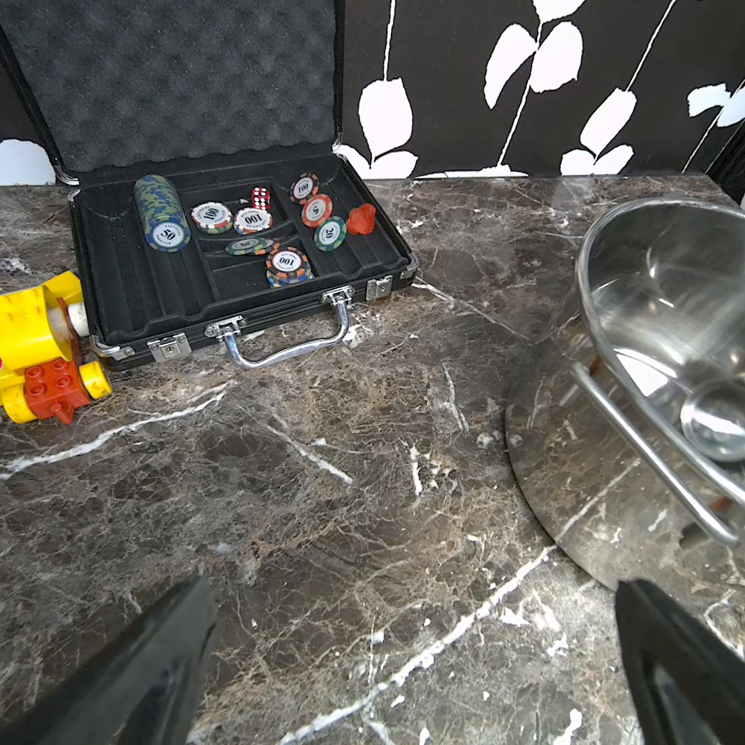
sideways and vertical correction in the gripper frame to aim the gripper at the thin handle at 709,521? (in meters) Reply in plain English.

To line the gripper up with the thin handle at 709,521 in its own frame, it should move 0.14 meters to the right and 0.07 meters down.

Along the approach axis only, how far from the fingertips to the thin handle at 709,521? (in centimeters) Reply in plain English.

The thin handle at 709,521 lies ahead of the gripper tips, along the gripper axis, by 8 centimeters.

